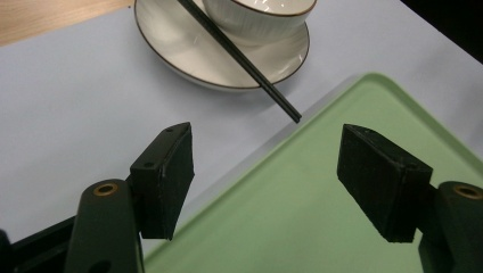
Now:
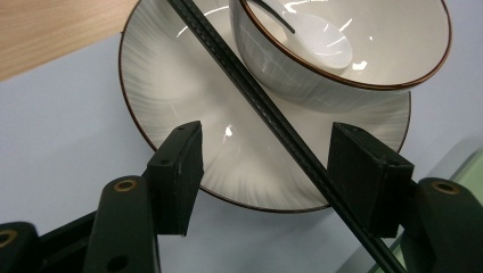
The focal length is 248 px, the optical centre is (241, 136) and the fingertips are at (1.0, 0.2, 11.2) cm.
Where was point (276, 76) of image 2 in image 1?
[225, 17]
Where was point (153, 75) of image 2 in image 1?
[150, 29]
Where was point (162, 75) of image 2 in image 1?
[157, 29]
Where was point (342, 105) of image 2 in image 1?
[268, 33]
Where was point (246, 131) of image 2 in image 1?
[213, 62]
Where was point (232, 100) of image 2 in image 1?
[203, 42]
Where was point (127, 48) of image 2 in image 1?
[138, 12]
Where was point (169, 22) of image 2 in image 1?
out of view
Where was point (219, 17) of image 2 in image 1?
out of view
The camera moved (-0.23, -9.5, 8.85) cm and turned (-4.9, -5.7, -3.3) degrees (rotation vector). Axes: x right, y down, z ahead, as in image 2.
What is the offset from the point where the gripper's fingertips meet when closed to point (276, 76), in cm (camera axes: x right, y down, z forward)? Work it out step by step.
Same point in image 1: (225, 17)
Lens distortion: small
Without the rotation = (225, 17) rotated by (4.9, 5.7, 3.3) degrees = (257, -10)
Shift in y = -10 − 76 = -86 px
Pixels from centre = -10 − 136 = -146 px
Depth = (focal length × move down − pixels from centre × move ahead) / shift = (248 × (-9.5) − (-146) × 8.85) / (-86) = (-2356 − (-1292.1)) / (-86) = -1063.9 / (-86) = 12.4 cm
Right of the camera = (x − centre x) × depth / focal length = (276 − 241) × 12.4 / 248 = 1.8 cm
Down from the camera = (y − centre y) × depth / focal length = (76 − 136) × 12.4 / 248 = -3.0 cm
Offset = (right, down, depth) − fingertips = (1.8, -3.0, 12.4) − (1.0, 0.2, 11.2) = (0.8, -3.2, 1.2) cm
Would closing now pinch that exact spot? no
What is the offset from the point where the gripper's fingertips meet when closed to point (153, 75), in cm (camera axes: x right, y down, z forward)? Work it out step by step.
Same point in image 1: (150, 29)
Lens distortion: small
Without the rotation = (150, 29) rotated by (4.9, 5.7, 3.3) degrees = (181, 2)
Shift in y = 2 − 75 = -73 px
Pixels from centre = 2 − 136 = -134 px
Depth = (focal length × move down − pixels from centre × move ahead) / shift = (248 × (-9.5) − (-134) × 8.85) / (-73) = (-2356 − (-1185.9)) / (-73) = -1170.1 / (-73) = 16.0 cm
Right of the camera = (x − centre x) × depth / focal length = (153 − 241) × 16.0 / 248 = -5.7 cm
Down from the camera = (y − centre y) × depth / focal length = (75 − 136) × 16.0 / 248 = -3.9 cm
Offset = (right, down, depth) − fingertips = (-5.7, -3.9, 16.0) − (1.0, 0.2, 11.2) = (-6.7, -4.1, 4.8) cm
Would closing now pinch that exact spot? no
